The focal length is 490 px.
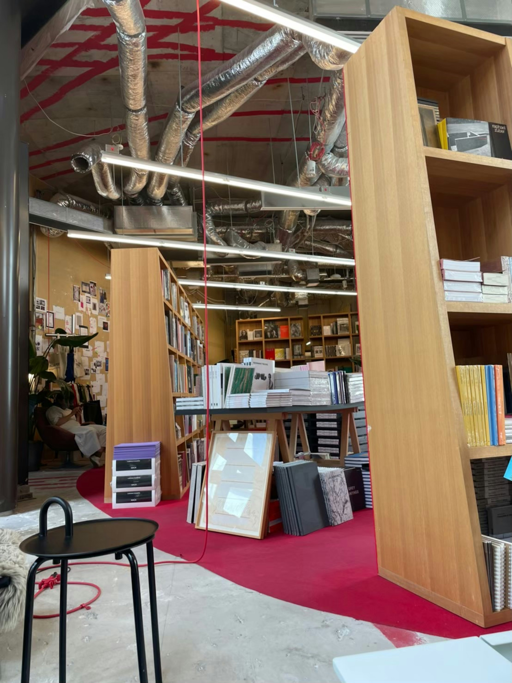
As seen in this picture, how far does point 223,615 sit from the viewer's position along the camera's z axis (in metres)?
1.93

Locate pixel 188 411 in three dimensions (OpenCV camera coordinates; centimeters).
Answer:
(-50, 52, 363)

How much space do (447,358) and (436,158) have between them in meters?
0.87

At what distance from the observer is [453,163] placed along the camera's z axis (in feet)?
7.05

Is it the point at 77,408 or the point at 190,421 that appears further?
the point at 77,408

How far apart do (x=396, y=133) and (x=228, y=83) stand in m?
3.09

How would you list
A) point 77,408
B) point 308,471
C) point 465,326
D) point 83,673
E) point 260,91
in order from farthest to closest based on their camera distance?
point 77,408, point 260,91, point 308,471, point 465,326, point 83,673

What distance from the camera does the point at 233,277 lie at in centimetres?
1270

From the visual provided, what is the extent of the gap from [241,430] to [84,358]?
584 cm

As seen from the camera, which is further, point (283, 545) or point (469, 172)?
point (283, 545)

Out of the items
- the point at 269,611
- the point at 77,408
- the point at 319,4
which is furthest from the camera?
the point at 77,408

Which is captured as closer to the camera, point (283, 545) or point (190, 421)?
point (283, 545)

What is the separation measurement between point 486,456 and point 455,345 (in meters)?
0.89

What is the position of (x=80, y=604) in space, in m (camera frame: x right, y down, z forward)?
(-0.75, 1.12, 2.11)

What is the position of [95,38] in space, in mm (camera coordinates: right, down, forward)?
(-1650, -3123, 5082)

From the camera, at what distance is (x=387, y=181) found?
2234 millimetres

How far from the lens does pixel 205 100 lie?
4961 millimetres

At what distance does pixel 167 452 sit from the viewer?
4.52 m

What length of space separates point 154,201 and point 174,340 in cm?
322

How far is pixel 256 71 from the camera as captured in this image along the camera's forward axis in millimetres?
4504

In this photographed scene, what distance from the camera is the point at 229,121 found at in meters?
6.70

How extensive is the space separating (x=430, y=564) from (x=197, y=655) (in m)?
0.96

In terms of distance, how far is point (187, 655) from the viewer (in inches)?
64.0
